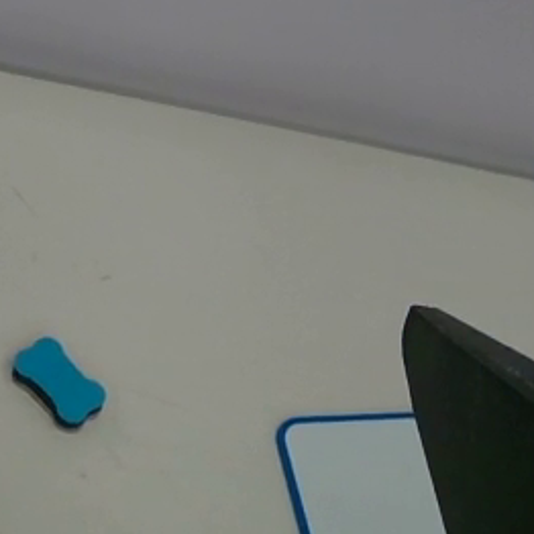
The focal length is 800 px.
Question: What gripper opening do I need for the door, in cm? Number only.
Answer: No door in this image.

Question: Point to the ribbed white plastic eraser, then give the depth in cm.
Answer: No ribbed white plastic eraser in view.

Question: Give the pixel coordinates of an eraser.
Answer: x=60, y=384

